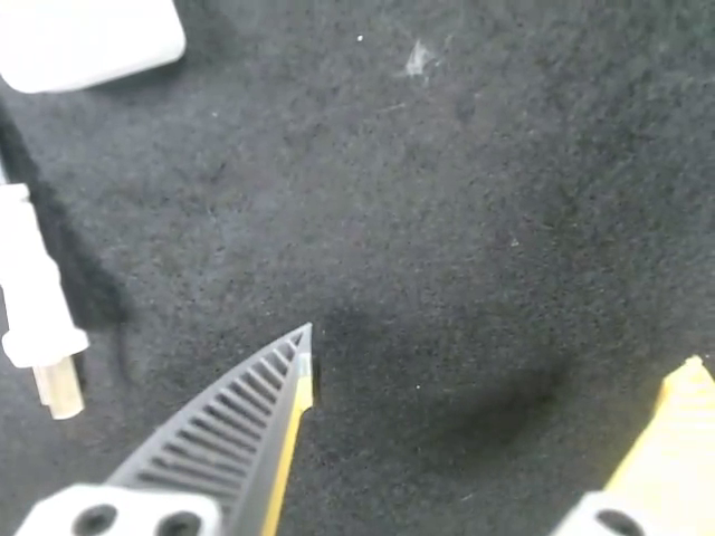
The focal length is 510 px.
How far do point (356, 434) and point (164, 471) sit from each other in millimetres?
76

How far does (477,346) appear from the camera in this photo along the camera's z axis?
140 mm

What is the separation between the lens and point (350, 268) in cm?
12.9

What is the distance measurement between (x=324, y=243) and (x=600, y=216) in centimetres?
7.0

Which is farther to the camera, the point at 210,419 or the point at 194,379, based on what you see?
the point at 194,379

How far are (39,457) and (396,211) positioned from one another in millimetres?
121

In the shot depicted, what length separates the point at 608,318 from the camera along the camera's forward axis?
14.0cm

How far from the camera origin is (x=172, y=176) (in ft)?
0.388

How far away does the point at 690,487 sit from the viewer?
0.261 feet

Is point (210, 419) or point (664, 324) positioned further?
point (664, 324)

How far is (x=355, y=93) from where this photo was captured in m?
0.114

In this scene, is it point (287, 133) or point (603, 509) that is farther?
point (287, 133)

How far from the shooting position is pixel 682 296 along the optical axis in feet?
0.455

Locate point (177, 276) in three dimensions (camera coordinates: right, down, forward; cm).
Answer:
(-4.2, 0.4, 12.7)

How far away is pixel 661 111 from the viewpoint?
120 mm

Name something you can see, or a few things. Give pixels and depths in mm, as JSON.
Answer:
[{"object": "short white plug", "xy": [32, 285], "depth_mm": 112}, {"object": "rounded white block", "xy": [91, 38], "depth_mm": 95}]

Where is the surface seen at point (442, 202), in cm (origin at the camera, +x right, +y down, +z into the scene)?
(2.4, -1.5, 12.4)
